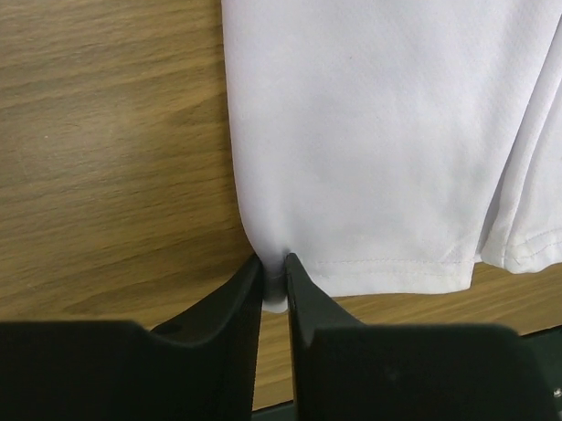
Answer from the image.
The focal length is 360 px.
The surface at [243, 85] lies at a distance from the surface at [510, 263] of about 15.0 centimeters.
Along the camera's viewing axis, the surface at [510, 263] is 17.0 centimeters out.
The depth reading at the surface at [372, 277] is 16.0 centimeters.
